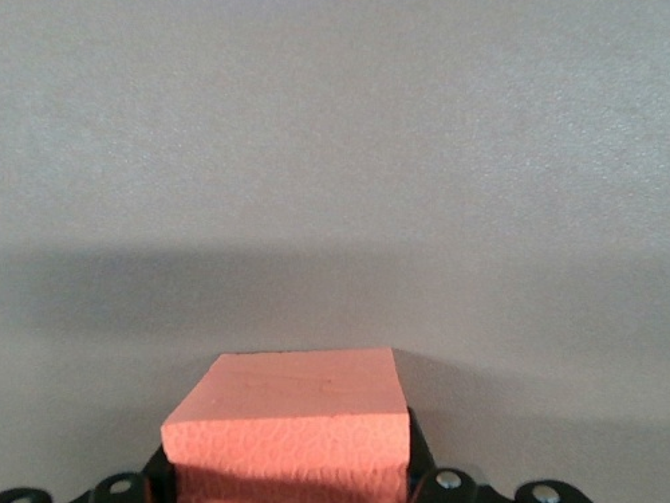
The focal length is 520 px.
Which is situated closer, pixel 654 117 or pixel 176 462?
pixel 176 462

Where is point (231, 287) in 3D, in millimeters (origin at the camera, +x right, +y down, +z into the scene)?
(-37, 13, 183)

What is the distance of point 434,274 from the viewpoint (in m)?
0.18

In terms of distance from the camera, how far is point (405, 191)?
0.574 ft

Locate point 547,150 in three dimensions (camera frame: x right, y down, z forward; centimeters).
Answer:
(7.0, -3.3, 16.9)

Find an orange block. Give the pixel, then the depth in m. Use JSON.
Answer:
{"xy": [291, 431], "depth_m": 0.118}

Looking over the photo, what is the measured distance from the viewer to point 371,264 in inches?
7.00

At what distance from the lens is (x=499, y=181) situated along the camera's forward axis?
0.17 metres

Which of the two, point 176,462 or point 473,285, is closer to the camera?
point 176,462

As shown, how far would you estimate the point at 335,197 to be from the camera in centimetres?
17.7

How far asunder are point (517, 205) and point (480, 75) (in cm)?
4.5

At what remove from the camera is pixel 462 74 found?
0.557ft

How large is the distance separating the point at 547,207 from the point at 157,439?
16.1 centimetres

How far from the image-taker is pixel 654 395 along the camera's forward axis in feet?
0.56

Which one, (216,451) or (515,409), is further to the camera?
(515,409)

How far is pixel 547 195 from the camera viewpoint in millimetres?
170

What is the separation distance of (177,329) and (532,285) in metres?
0.12

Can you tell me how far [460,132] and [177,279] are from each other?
111 millimetres
